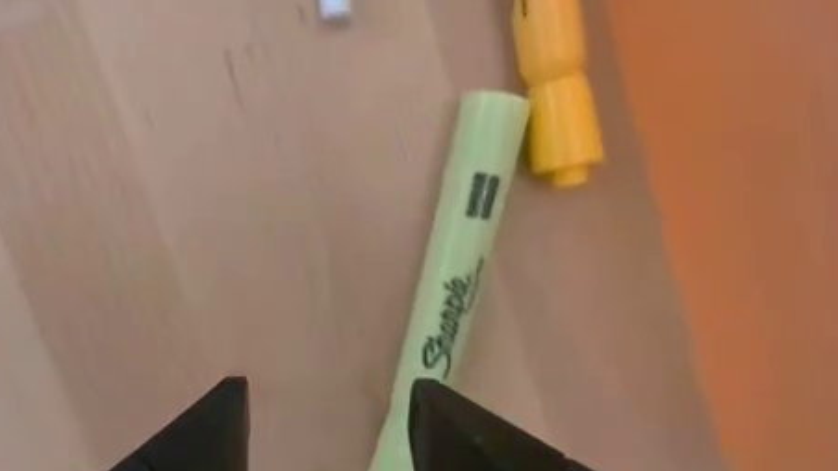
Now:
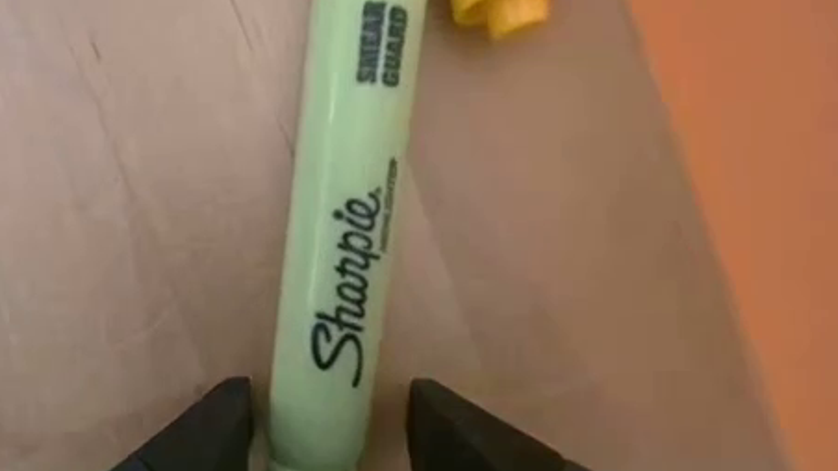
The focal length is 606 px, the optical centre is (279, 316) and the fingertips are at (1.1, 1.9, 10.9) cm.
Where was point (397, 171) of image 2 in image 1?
[483, 266]
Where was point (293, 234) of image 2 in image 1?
[419, 292]
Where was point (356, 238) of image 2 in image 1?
[455, 299]
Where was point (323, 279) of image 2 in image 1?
[433, 319]
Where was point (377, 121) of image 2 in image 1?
[474, 238]
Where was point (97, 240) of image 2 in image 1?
[307, 279]
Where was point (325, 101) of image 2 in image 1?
[447, 222]
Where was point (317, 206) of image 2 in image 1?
[435, 279]
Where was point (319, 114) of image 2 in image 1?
[443, 228]
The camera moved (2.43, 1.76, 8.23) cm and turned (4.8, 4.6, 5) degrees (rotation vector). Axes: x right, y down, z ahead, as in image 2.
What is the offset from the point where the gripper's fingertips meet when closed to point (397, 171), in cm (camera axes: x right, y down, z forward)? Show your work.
Match in image 1: (483, 266)
Lens distortion: small
With the camera's turn undone = (483, 266) rotated by (-4.8, -4.6, -5) degrees = (427, 302)
Parallax in y = 302 − 171 = 131 px
Pixels from centre = 302 − 316 = -14 px
Depth = (focal length × move down − pixels from centre × move ahead) ÷ parallax = (606 × 1.76 − (-14) × 8.23) ÷ 131 = (1066.56 − (-115.22)) ÷ 131 = 1181.78 ÷ 131 = 9.0 cm
Right of the camera = (x − centre x) × depth ÷ focal length = (397 − 279) × 9.0 ÷ 606 = 1.8 cm
Down from the camera = (y − centre y) × depth ÷ focal length = (171 − 316) × 9.0 ÷ 606 = -2.2 cm
From the fingertips = (right, down, depth) − fingertips = (1.8, -2.2, 9.0) − (1.1, 1.9, 10.9) = (0.7, -4.1, -1.9) cm
Would closing now pinch that exact spot? no
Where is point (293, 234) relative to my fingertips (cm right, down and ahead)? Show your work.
Match in image 1: (419, 292)
Lens distortion: small
With the camera's turn undone = (419, 292) rotated by (-4.8, -4.6, -5) degrees = (368, 333)
Parallax in y = 333 − 234 = 99 px
Pixels from centre = 333 − 316 = 17 px
Depth = (focal length × move down − pixels from centre × move ahead) ÷ parallax = (606 × 1.76 − 17 × 8.23) ÷ 99 = (1066.56 − 139.91) ÷ 99 = 926.65 ÷ 99 = 9.4 cm
Right of the camera = (x − centre x) × depth ÷ focal length = (293 − 279) × 9.4 ÷ 606 = 0.2 cm
Down from the camera = (y − centre y) × depth ÷ focal length = (234 − 316) × 9.4 ÷ 606 = -1.3 cm
From the fingertips = (right, down, depth) − fingertips = (0.2, -1.3, 9.4) − (1.1, 1.9, 10.9) = (-0.9, -3.2, -1.5) cm
Would closing now pinch that exact spot? no
